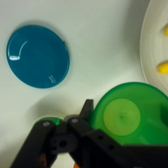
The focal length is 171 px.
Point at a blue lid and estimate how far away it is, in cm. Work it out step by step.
Location: (37, 56)
Endpoints: (9, 38), (66, 75)
Span in the image = sqrt((66 - 9)**2 + (75 - 38)**2) = 68 px
Actual span ~ 9.9 cm
Distance from the camera = focal length * actual span / span in the image = 171 * 9.9 / 68 = 24.9 cm
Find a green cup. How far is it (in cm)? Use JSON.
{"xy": [121, 116], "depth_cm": 15.7}
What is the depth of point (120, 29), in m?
0.245
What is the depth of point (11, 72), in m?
0.282
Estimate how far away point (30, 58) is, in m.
0.265
